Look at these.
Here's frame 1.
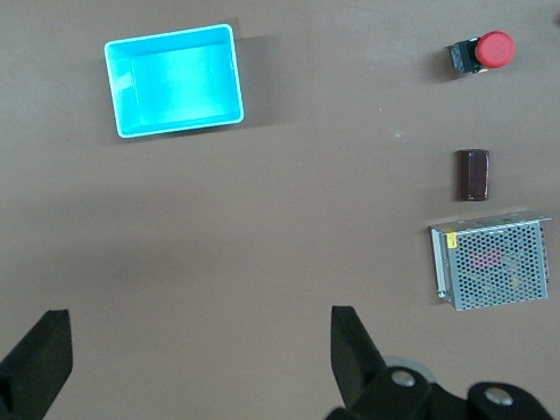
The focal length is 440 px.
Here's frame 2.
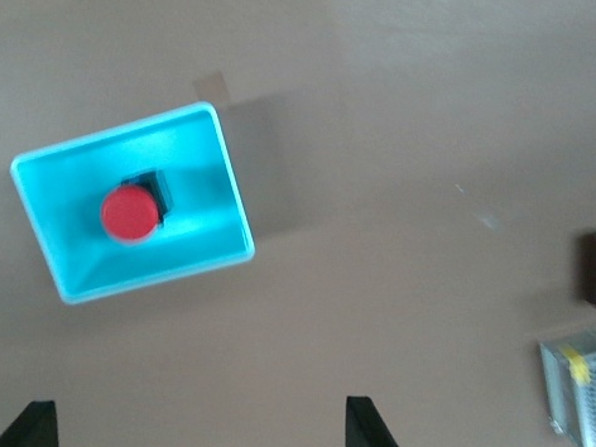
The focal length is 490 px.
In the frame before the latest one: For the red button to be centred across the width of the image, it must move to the left.
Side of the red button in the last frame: left.
